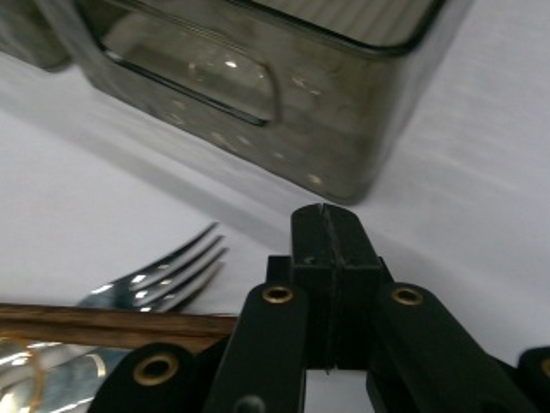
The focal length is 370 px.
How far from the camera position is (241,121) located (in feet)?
0.450

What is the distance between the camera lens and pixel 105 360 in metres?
0.126

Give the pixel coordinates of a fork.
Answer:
(169,272)

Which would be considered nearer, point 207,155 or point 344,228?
point 344,228

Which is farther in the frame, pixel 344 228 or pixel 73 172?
pixel 73 172

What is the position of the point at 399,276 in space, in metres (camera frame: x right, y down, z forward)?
(0.046, 0.026, 0.137)

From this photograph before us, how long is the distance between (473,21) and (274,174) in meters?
0.138

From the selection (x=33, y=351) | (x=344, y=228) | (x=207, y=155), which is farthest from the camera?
(x=207, y=155)

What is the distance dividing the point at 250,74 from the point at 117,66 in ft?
0.231

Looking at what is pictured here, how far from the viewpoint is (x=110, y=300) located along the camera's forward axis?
5.37 inches

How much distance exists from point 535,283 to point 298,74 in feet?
0.369

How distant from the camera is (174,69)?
137 millimetres

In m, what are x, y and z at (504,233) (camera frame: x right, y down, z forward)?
(0.089, 0.010, 0.142)

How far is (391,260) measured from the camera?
140 millimetres

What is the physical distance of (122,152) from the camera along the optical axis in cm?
17.0

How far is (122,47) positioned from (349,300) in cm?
13.0

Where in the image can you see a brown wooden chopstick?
[66, 319]

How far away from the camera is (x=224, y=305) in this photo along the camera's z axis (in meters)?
0.136

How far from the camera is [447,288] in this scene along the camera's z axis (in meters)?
0.134
